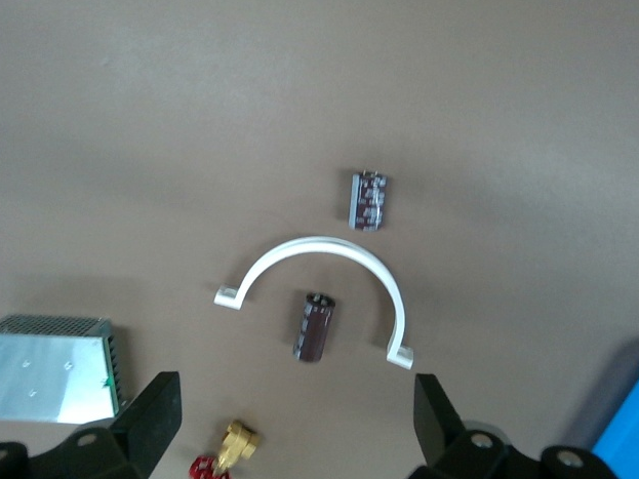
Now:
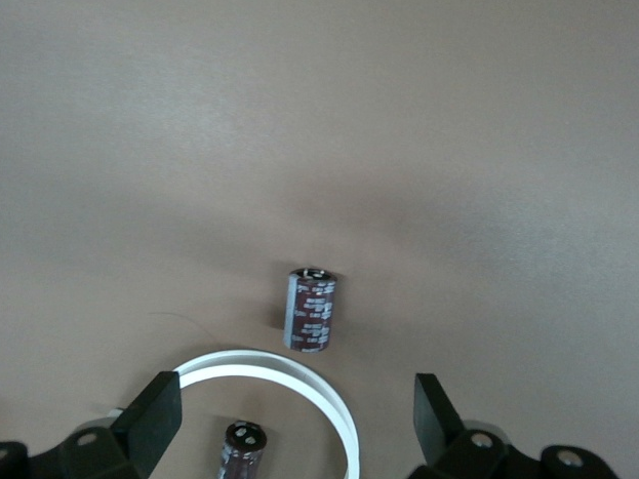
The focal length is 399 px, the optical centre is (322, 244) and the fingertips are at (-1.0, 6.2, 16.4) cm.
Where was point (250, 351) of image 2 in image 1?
[321, 237]
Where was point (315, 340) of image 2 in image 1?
[373, 221]
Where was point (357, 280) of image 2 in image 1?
[401, 181]
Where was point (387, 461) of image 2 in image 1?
[423, 322]
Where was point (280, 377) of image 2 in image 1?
[345, 252]
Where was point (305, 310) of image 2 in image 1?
[365, 198]
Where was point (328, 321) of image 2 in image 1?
[382, 207]
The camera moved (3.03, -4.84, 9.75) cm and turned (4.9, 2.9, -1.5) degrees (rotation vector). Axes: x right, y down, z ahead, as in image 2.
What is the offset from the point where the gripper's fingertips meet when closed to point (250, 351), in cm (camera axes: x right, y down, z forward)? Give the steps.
In image 1: (321, 237)
Lens distortion: small
With the camera's turn undone = (321, 237) rotated by (-4.9, -2.9, 1.5) degrees = (300, 271)
Parallax in y = 271 - 351 = -80 px
Pixels from centre = 271 - 244 = 27 px
Depth = (focal length * move down - pixels from centre * move ahead) / parallax = (399 * (-4.84) - 27 * 9.75) / (-80) = (-1931.16 - 263.25) / (-80) = -2194.41 / (-80) = 27.4 cm
Right of the camera = (x - centre x) * depth / focal length = (250 - 322) * 27.4 / 399 = -4.9 cm
Down from the camera = (y - centre y) * depth / focal length = (351 - 244) * 27.4 / 399 = 7.3 cm
From the fingertips = (right, down, depth) - fingertips = (-4.9, 7.3, 27.4) - (-1.0, 6.2, 16.4) = (-3.9, 1.1, 11.0) cm
Between the fingers? no
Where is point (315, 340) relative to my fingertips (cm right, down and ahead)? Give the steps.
In image 1: (373, 221)
Lens distortion: small
With the camera's turn undone = (373, 221) rotated by (-4.9, -2.9, 1.5) degrees = (353, 256)
Parallax in y = 256 - 340 = -84 px
Pixels from centre = 256 - 244 = 12 px
Depth = (focal length * move down - pixels from centre * move ahead) / parallax = (399 * (-4.84) - 12 * 9.75) / (-84) = (-1931.16 - 117) / (-84) = -2048.16 / (-84) = 24.4 cm
Right of the camera = (x - centre x) * depth / focal length = (315 - 322) * 24.4 / 399 = -0.4 cm
Down from the camera = (y - centre y) * depth / focal length = (340 - 244) * 24.4 / 399 = 5.9 cm
From the fingertips = (right, down, depth) - fingertips = (-0.4, 5.9, 24.4) - (-1.0, 6.2, 16.4) = (0.6, -0.3, 8.0) cm
Between the fingers? no
